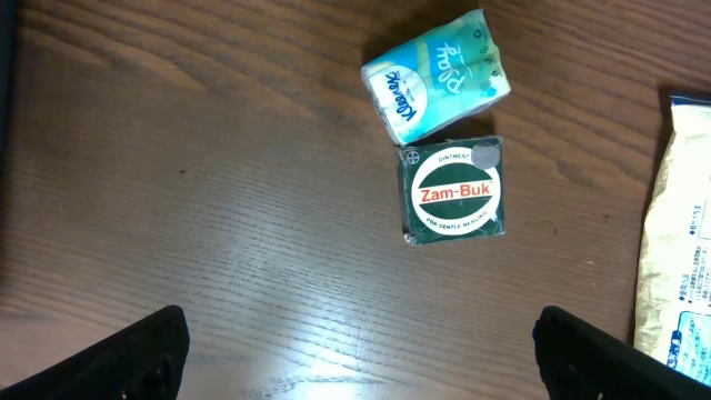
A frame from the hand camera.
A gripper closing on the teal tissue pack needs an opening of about 0.050 m.
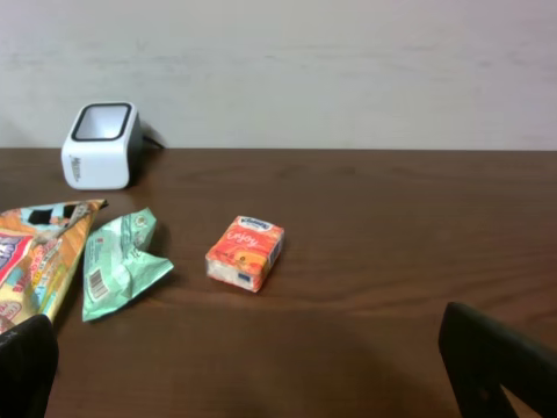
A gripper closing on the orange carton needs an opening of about 0.055 m.
